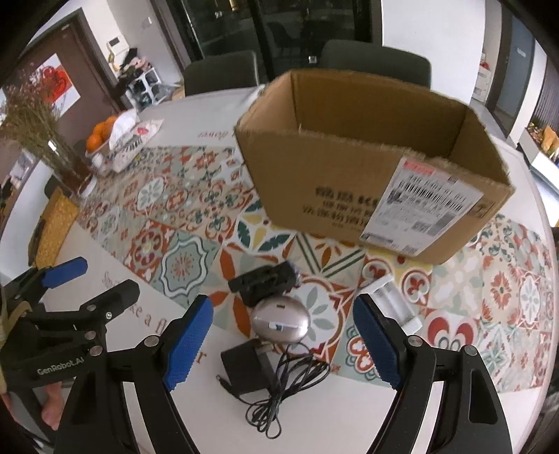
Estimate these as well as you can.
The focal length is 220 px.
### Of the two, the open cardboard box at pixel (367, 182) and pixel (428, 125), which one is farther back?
pixel (428, 125)

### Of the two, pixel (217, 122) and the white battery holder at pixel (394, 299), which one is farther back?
pixel (217, 122)

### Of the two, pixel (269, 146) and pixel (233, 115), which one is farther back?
pixel (233, 115)

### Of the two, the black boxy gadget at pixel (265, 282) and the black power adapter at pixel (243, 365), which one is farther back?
the black boxy gadget

